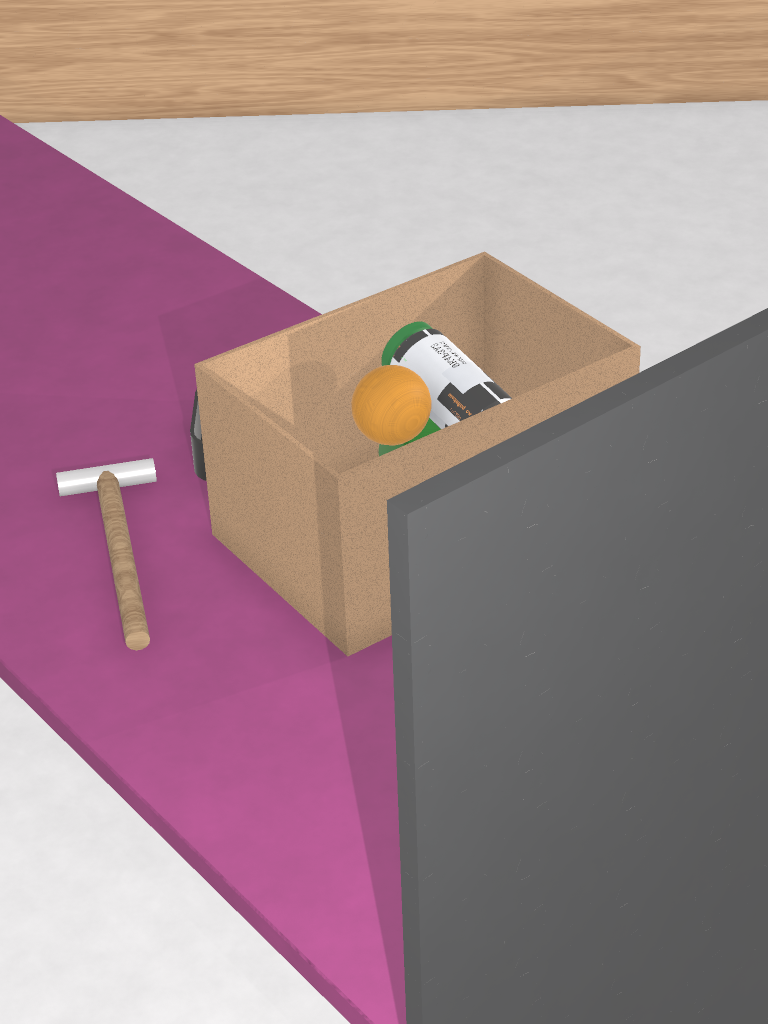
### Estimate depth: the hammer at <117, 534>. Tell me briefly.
The scene depth at the hammer at <117, 534> is 208cm.

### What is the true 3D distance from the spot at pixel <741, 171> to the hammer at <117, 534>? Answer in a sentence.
The segment joining the spot at pixel <741, 171> and the hammer at <117, 534> has a length of 280cm.

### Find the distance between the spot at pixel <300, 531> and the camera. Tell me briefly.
The spot at pixel <300, 531> sits 193cm from the camera.

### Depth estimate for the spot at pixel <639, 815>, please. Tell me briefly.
The scene depth at the spot at pixel <639, 815> is 154cm.

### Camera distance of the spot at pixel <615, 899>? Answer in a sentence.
The range from the camera to the spot at pixel <615, 899> is 158cm.

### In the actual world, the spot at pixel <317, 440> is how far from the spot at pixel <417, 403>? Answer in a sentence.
Measured in 3D, the distance from the spot at pixel <317, 440> to the spot at pixel <417, 403> is 21cm.

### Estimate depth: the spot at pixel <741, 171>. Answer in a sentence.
The picture puts the spot at pixel <741, 171> at a depth of 451cm.

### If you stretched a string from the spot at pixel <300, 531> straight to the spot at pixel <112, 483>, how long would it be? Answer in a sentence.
From the spot at pixel <300, 531> to the spot at pixel <112, 483> it is 32cm.

